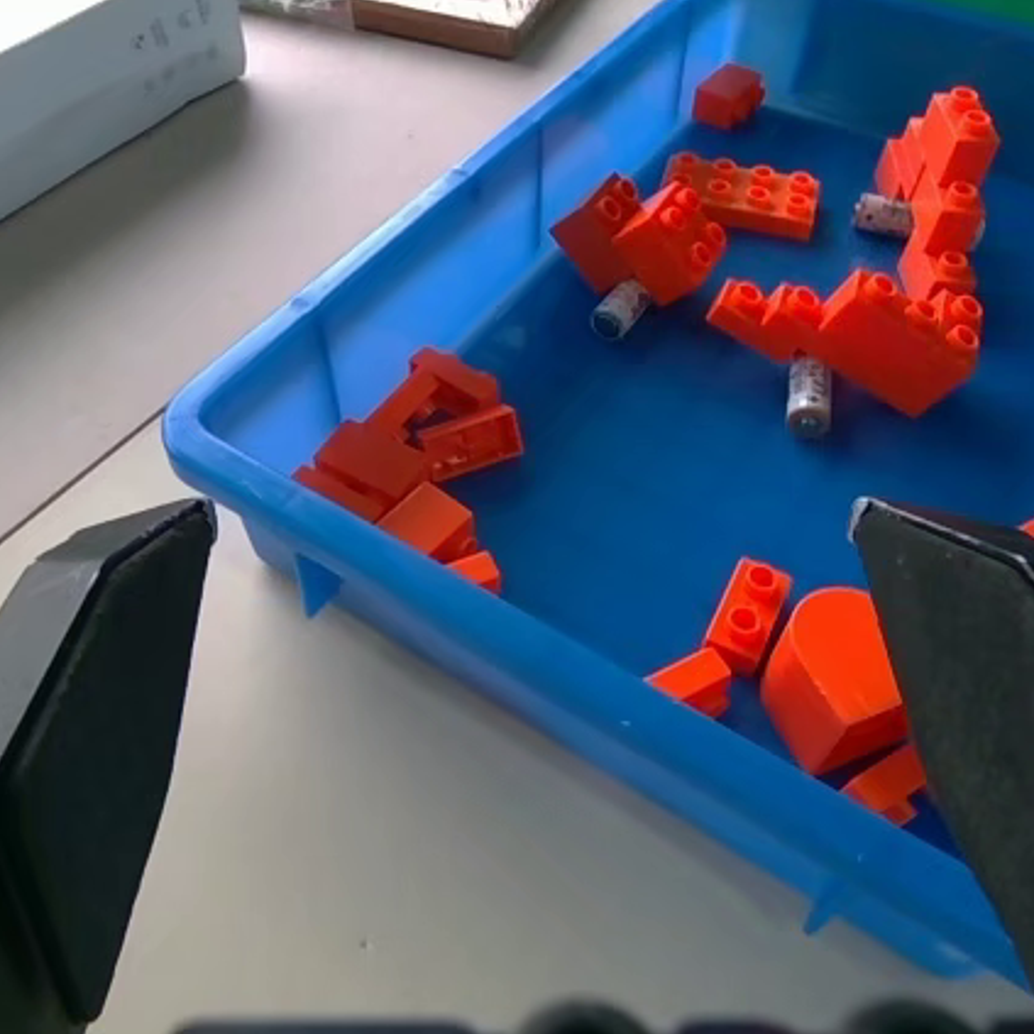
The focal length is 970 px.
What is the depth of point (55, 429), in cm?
30.3
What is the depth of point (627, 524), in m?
0.275
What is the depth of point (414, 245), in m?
0.277
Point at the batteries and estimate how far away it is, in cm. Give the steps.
Location: (812, 397)
Opposite edges: (806, 439), (811, 360)
Size in pixels = √((811 − 806)² + (439 − 360)²) = 79 px
True size ≈ 2.5 cm
Distance from the camera = focal length × true size ÷ size in pixels = 970 × 2.5 ÷ 79 = 30.7 cm
